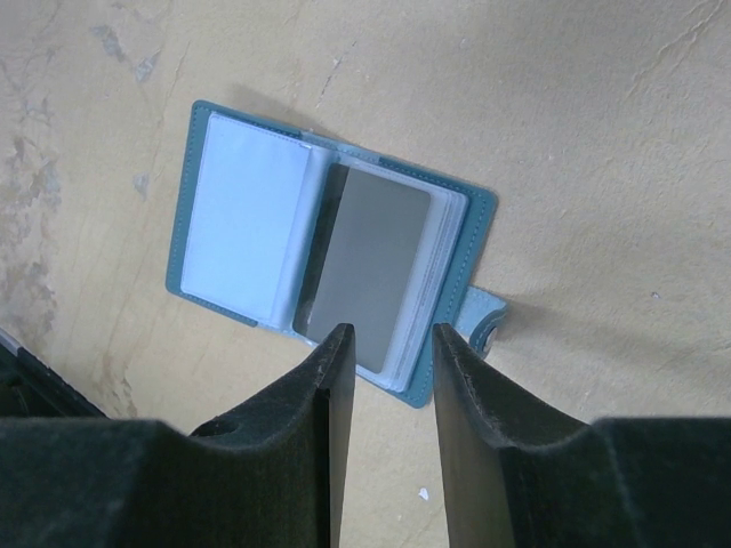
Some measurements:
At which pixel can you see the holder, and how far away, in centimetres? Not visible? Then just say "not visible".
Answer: (x=234, y=211), 24.7 centimetres
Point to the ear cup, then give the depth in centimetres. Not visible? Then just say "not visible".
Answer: not visible
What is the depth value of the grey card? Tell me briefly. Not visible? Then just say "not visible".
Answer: 22.5 centimetres or so.
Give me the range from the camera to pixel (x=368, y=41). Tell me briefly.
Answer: 22.7 centimetres.
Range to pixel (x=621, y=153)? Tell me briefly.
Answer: Around 17.4 centimetres.
